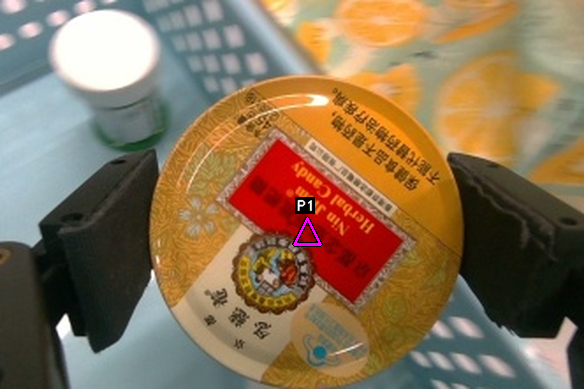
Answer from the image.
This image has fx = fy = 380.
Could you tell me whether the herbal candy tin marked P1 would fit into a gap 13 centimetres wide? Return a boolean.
true

